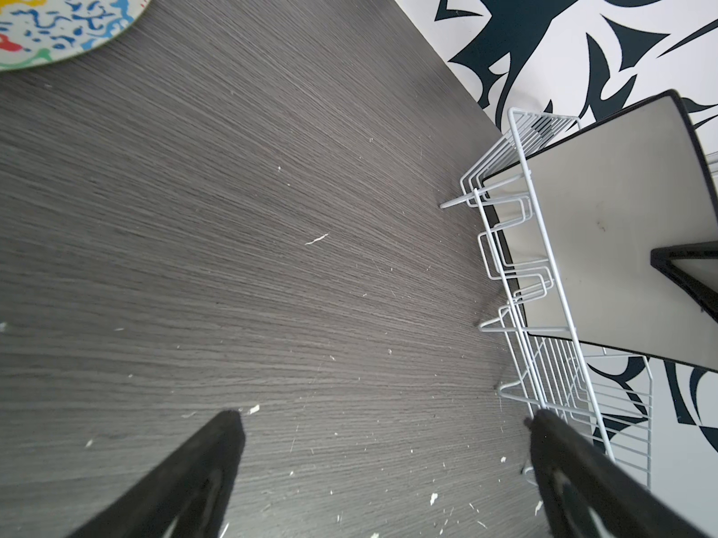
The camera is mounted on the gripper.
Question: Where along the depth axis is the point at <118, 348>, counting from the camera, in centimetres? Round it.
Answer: The point at <118, 348> is at a depth of 16 cm.

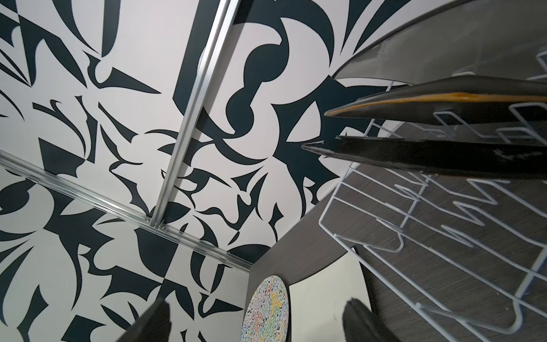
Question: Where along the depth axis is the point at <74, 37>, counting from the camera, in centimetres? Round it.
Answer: The point at <74, 37> is at a depth of 47 cm.

